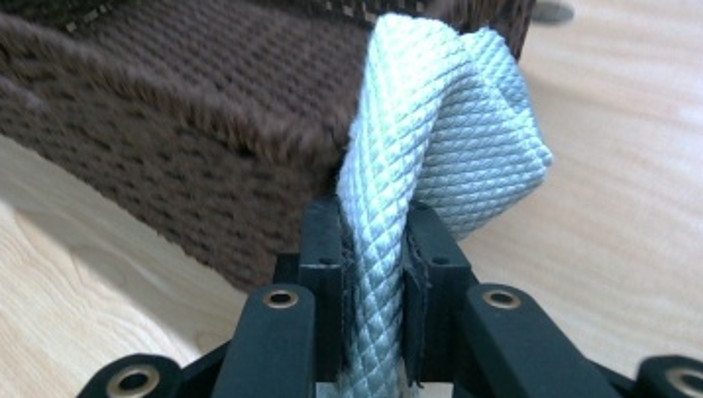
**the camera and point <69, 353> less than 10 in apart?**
yes

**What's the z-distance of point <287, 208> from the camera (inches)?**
5.0 in

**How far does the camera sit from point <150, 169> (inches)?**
6.8 in

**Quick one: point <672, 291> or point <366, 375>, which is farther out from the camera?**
point <672, 291>

